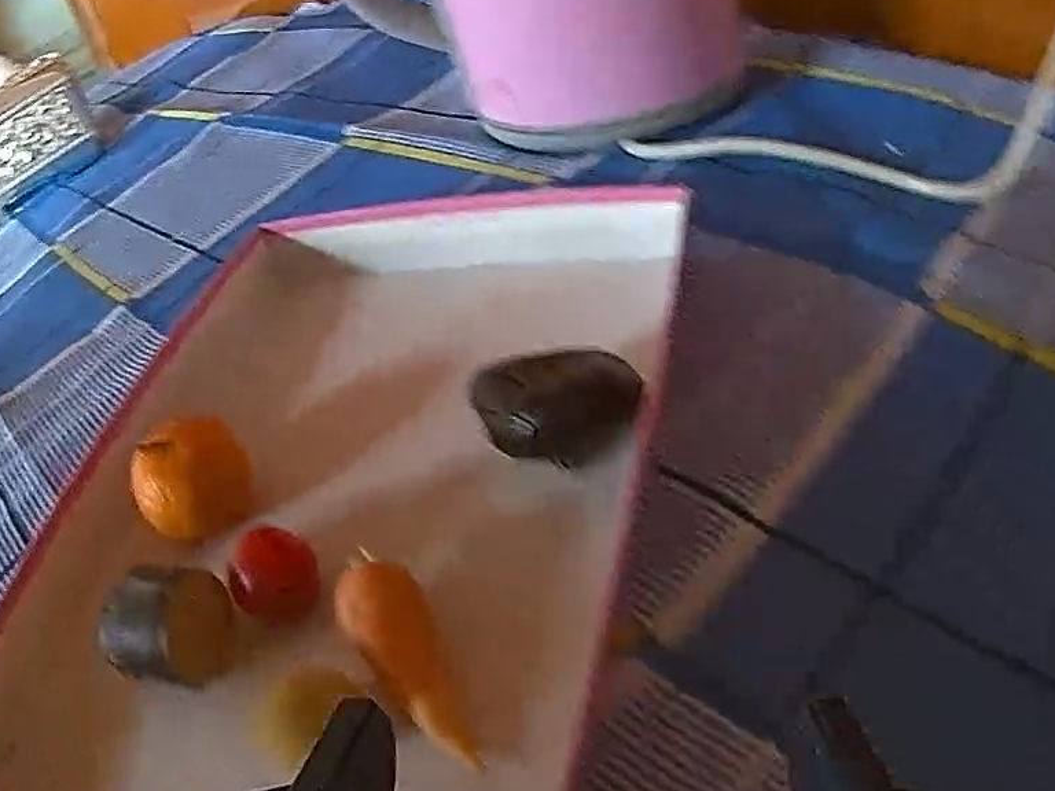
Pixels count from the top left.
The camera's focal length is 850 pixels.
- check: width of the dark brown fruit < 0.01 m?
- No.
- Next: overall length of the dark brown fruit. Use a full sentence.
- The maximum extent of the dark brown fruit is roughly 0.047 m.
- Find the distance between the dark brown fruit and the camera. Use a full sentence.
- From where the picture was taken, the dark brown fruit is about 0.225 m away.
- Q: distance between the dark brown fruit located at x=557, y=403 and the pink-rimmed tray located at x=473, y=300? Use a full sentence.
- The distance from the dark brown fruit to the pink-rimmed tray is 0.101 m.
